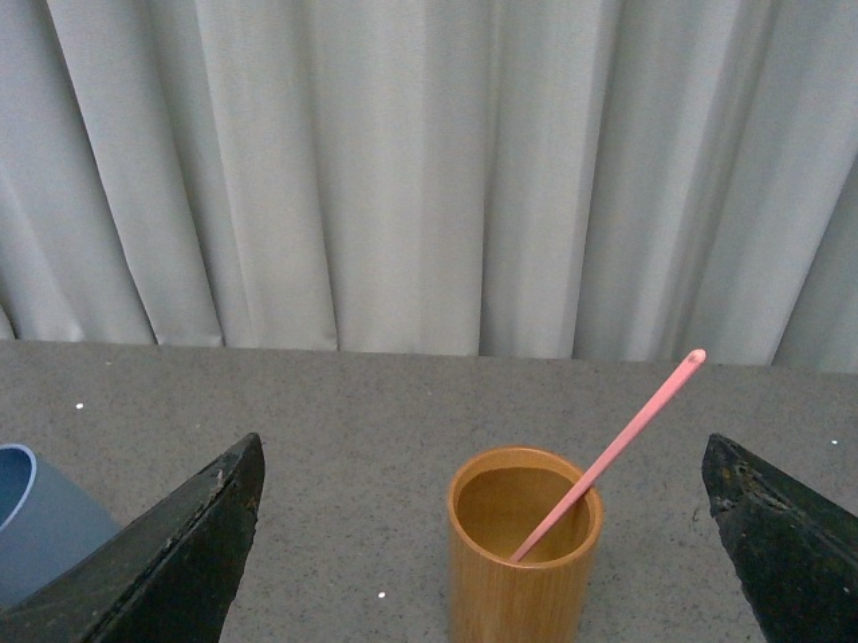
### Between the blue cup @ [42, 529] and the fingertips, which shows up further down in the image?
In the image, the blue cup @ [42, 529] appears further down.

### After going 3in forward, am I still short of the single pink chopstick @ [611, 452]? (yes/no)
yes

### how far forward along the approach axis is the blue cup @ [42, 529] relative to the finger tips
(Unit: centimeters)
About 12.1cm, forward only.

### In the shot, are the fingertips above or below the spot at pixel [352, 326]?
The fingertips appear below the spot at pixel [352, 326] in the shot.

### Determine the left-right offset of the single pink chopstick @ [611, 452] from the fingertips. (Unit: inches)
That's 3.4in right.

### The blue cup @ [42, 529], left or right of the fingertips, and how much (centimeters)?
22.3cm left, more or less.

